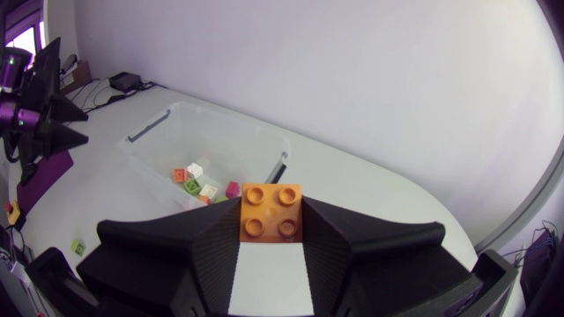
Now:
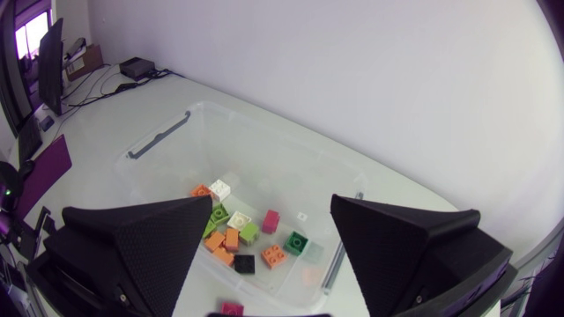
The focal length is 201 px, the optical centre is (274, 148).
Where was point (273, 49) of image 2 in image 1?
[237, 60]
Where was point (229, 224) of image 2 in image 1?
[201, 193]
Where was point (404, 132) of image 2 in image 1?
[351, 118]
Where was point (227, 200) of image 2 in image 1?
[201, 178]
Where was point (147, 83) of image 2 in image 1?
[135, 94]
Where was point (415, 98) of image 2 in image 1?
[356, 87]
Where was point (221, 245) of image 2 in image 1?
hidden
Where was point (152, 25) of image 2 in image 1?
[137, 42]
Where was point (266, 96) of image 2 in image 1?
[234, 99]
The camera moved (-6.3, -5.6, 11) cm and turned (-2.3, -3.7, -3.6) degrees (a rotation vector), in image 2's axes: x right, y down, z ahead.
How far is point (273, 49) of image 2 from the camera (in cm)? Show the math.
In image 1: (237, 60)
Lens distortion: too large to triangulate
Depth ≈ 51.2 cm
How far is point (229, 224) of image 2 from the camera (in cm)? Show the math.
In image 1: (201, 193)
Lens distortion: small
Without the rotation = (201, 193) rotated by (2.3, 3.7, 3.6) degrees = (214, 180)
Shift in y = 180 - 224 = -44 px
Pixels from centre = 180 - 148 = 32 px
Depth = (focal length * move down - pixels from centre * move ahead) / shift = (201 * (-5.6) - 32 * 11) / (-44) = (-1125.6 - 352) / (-44) = -1477.6 / (-44) = 33.6 cm
